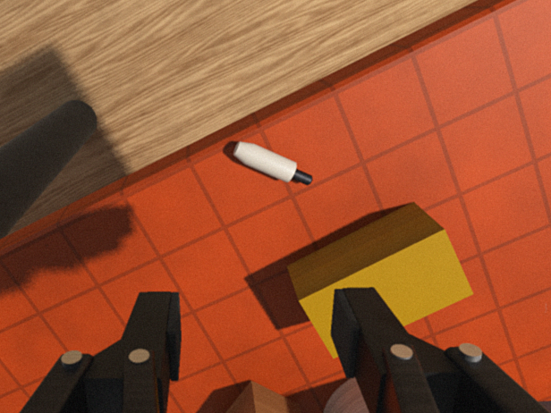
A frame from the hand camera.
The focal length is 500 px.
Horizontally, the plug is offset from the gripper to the right.
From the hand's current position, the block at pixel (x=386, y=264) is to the right.
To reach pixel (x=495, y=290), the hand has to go right.
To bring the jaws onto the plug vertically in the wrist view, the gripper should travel 1.0 centimetres up.
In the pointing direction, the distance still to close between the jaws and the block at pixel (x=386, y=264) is 8.4 centimetres.
